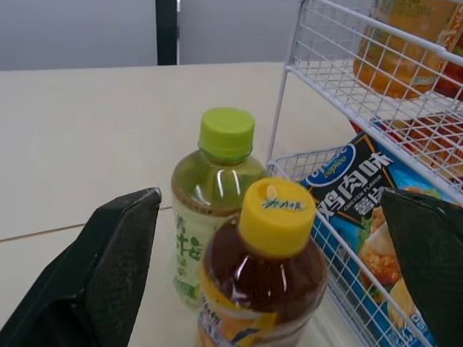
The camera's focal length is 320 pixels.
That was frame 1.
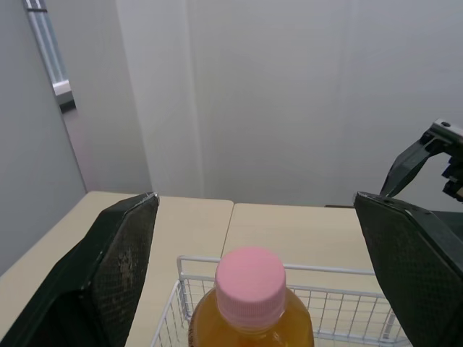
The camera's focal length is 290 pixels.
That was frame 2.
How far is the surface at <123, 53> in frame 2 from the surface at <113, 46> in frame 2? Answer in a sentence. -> Measured in 3D, the distance from the surface at <123, 53> in frame 2 to the surface at <113, 46> in frame 2 is 30mm.
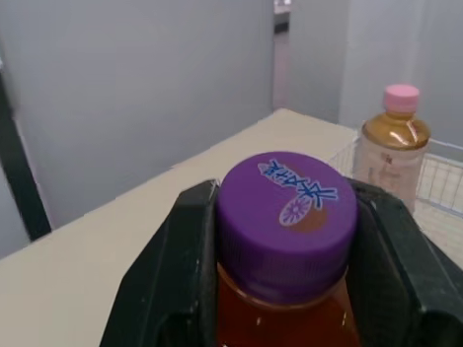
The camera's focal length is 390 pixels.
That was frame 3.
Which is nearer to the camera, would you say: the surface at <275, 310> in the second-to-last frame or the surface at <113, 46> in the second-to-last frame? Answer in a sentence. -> The nearer to the camera, of the surface at <275, 310> in the second-to-last frame and the surface at <113, 46> in the second-to-last frame, is the surface at <275, 310> in the second-to-last frame.
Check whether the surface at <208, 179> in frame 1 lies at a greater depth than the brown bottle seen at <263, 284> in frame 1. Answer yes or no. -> Yes
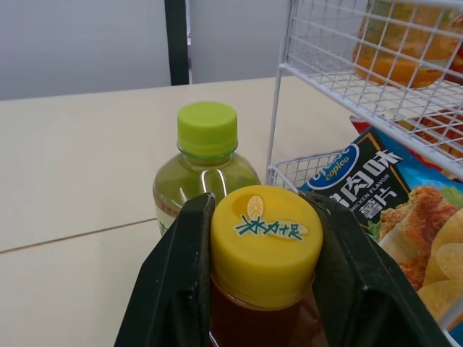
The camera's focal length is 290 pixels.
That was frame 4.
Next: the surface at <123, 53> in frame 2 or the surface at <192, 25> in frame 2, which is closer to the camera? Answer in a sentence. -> Of the surface at <123, 53> in frame 2 and the surface at <192, 25> in frame 2, the one in front from the camera's view is the surface at <123, 53> in frame 2.
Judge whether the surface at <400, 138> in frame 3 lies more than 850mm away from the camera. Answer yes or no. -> No
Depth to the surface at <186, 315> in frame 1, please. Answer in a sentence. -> The surface at <186, 315> in frame 1 has a depth from the camera of 248mm.
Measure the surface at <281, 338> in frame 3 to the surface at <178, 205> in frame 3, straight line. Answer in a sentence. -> From the surface at <281, 338> in frame 3 to the surface at <178, 205> in frame 3 it is 37mm.
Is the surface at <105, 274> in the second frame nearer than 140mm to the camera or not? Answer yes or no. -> Yes
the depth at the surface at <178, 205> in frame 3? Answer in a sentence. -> Measured from the camera, the surface at <178, 205> in frame 3 is 79mm away.
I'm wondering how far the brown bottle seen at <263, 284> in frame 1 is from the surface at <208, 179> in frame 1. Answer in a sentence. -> The surface at <208, 179> in frame 1 and the brown bottle seen at <263, 284> in frame 1 sit about 69mm from each other.
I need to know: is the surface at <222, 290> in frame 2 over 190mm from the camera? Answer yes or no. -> No
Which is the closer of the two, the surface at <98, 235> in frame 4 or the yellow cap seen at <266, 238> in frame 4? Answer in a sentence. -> Looking at the surface at <98, 235> in frame 4 and the yellow cap seen at <266, 238> in frame 4, what sits nearer the lens is the yellow cap seen at <266, 238> in frame 4.
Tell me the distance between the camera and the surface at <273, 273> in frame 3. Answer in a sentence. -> Along the camera's viewing axis, the surface at <273, 273> in frame 3 is 75mm out.
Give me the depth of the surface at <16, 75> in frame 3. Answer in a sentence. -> Seen from the camera, the surface at <16, 75> in frame 3 lies at a depth of 673mm.
